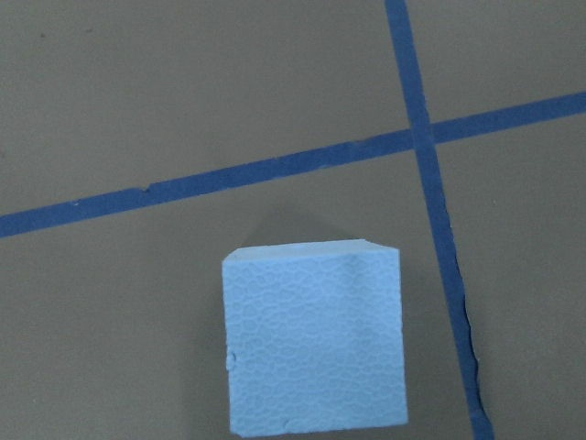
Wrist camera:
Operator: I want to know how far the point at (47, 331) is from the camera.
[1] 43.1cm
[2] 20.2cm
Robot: [2] 20.2cm
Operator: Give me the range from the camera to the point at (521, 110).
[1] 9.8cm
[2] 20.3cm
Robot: [2] 20.3cm
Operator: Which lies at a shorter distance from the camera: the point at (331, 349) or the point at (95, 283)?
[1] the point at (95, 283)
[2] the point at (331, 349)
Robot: [2] the point at (331, 349)
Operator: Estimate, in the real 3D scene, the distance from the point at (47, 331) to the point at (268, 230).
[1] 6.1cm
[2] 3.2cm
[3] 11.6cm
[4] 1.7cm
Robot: [3] 11.6cm
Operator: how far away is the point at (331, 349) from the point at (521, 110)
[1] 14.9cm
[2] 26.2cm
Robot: [1] 14.9cm
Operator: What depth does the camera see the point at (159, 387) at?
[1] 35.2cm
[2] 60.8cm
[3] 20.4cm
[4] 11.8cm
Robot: [3] 20.4cm
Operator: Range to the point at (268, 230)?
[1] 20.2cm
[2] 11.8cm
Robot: [1] 20.2cm
